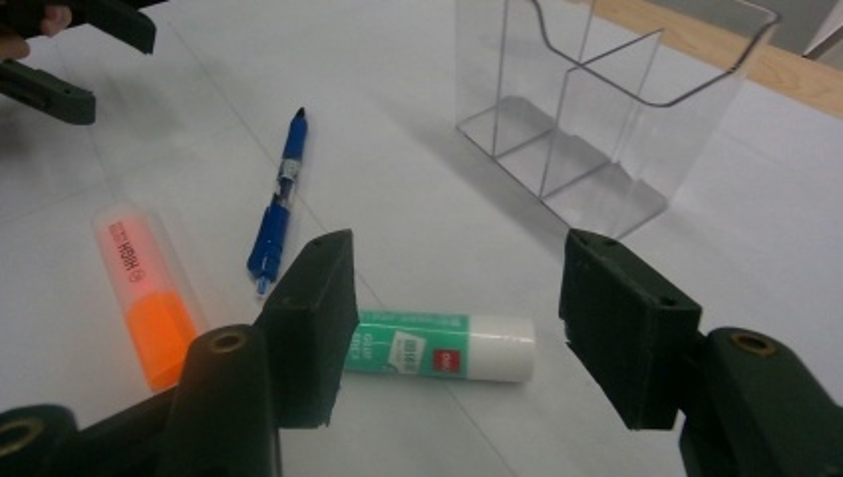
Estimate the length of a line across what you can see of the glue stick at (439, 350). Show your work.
Real span: about 2.4 cm
Opposite edges: (438, 375), (441, 314)
Apparent span = sqrt((441 - 438)^2 + (375 - 314)^2) = 61 px
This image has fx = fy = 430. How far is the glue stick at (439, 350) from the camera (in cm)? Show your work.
Depth = focal length * real span / apparent span = 430 * 2.4 / 61 = 16.9 cm
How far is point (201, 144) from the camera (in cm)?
29.2
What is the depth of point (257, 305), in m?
0.211
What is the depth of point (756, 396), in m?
0.055
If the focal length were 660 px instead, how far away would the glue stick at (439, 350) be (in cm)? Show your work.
Depth = focal length * real span / apparent span = 660 * 2.4 / 61 = 26.0 cm
